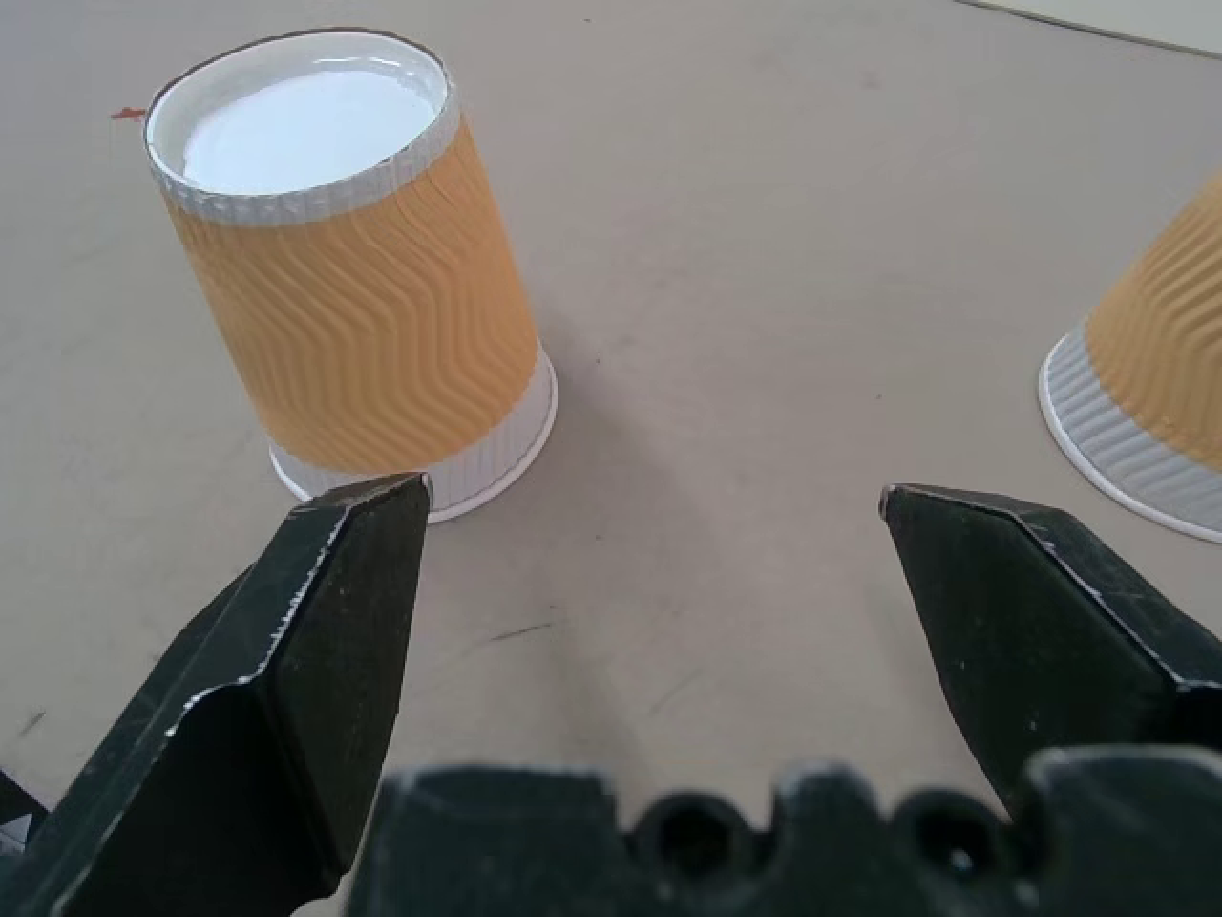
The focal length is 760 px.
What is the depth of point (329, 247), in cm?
13.0
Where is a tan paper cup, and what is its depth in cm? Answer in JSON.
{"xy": [316, 161], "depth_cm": 12.9}
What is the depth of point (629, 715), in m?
0.15
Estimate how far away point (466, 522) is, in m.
0.18
